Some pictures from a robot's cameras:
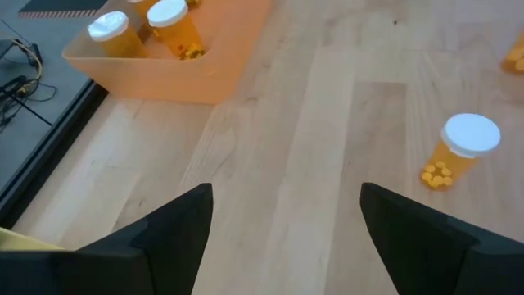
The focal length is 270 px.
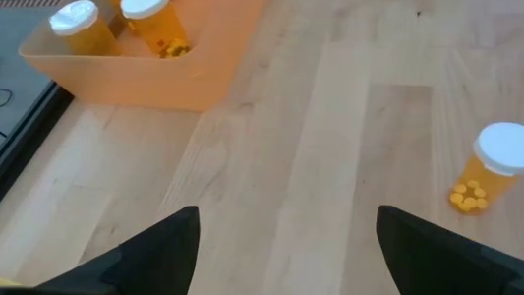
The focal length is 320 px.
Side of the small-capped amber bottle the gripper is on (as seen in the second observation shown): left
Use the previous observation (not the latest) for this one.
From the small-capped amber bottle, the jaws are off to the left as seen in the photo.
